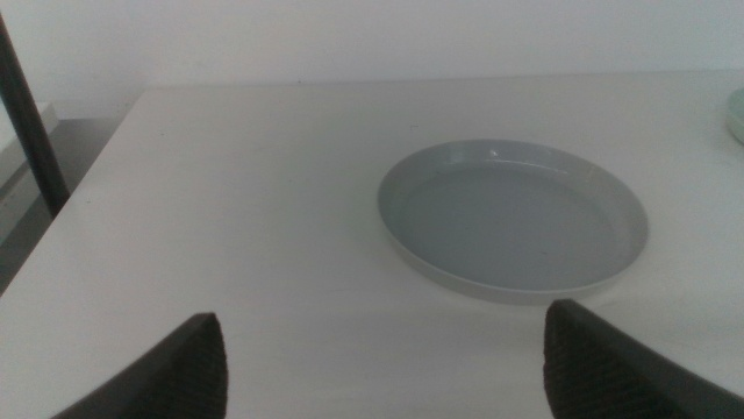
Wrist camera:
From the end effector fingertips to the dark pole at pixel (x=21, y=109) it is 14.6 in.
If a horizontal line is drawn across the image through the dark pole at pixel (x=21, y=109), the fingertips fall below it.
